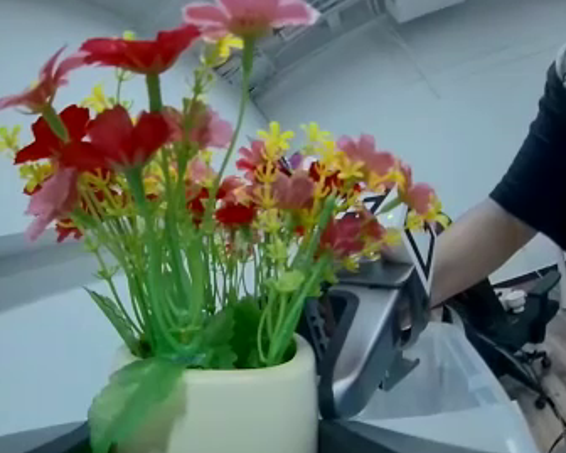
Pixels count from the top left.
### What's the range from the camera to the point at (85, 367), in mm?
515

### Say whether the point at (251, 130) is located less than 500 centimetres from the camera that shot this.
Yes

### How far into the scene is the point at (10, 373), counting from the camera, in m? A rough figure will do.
0.33

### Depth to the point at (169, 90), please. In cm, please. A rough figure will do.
146

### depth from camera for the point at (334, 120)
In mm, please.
2901

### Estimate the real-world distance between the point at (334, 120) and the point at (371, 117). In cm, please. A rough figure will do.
39

